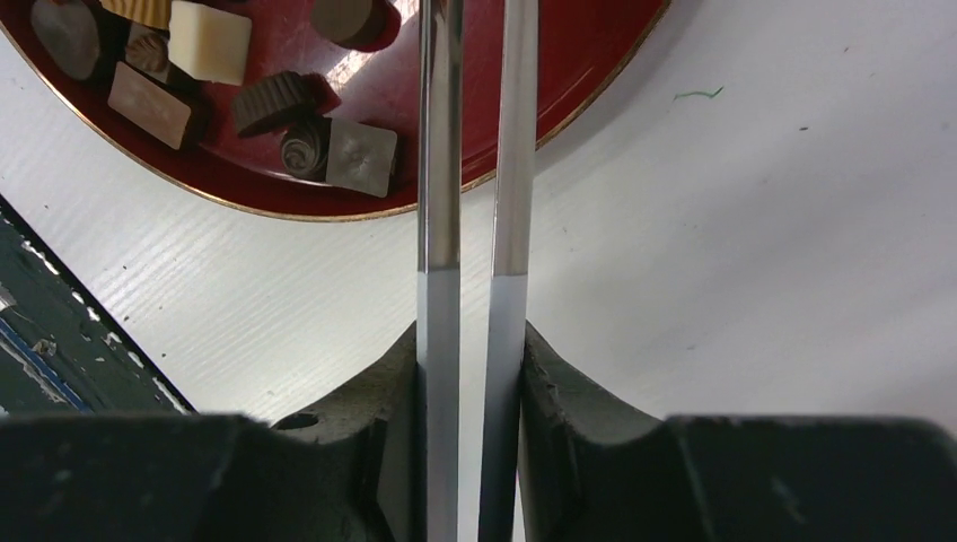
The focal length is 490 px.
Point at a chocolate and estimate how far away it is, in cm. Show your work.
Position in the image: (273, 102)
Endpoints: (234, 117), (309, 89)
Size in pixels = √((309 - 234)² + (117 - 89)²) = 80 px
Actual size ≈ 3.2 cm
Depth = focal length × actual size / size in pixels = 490 × 3.2 / 80 = 19.6 cm
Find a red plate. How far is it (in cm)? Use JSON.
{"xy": [593, 31], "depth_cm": 18.0}
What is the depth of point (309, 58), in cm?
20.2
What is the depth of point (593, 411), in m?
0.08
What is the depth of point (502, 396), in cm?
10.9
